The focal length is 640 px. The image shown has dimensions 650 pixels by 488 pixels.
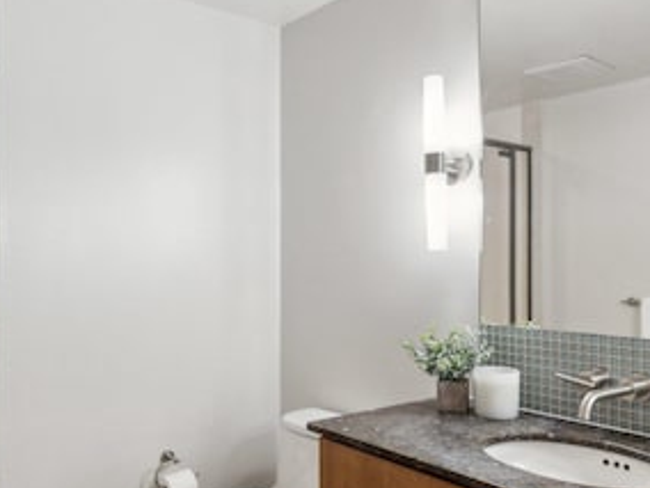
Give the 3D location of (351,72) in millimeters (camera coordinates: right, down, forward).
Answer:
(94, -639, 2452)

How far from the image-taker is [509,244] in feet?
6.28

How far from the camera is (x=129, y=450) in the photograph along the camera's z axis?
2326 mm

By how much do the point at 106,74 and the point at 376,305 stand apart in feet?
4.20

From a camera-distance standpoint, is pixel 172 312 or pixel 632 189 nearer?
pixel 632 189

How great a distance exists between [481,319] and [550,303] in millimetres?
228

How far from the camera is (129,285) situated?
2.35m

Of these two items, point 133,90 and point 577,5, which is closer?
point 577,5

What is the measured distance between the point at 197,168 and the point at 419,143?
2.94 feet

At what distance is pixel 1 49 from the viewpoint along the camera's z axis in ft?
6.88

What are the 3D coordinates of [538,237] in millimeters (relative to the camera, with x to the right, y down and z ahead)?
(605, -16, 1853)

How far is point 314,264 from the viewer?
260 cm

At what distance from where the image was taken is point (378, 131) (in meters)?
2.33

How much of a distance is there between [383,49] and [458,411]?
1.28 m

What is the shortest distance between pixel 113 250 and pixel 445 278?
1186mm

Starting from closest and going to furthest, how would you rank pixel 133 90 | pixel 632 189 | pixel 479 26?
pixel 632 189 < pixel 479 26 < pixel 133 90

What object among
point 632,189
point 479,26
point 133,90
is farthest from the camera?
point 133,90

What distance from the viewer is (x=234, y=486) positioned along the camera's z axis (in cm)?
262

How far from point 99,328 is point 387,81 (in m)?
1.35

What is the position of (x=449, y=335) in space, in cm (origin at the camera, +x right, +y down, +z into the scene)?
(37, 28, 191)

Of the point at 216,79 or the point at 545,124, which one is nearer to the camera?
the point at 545,124

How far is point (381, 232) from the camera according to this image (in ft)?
7.57

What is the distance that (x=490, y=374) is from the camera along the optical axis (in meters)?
1.76
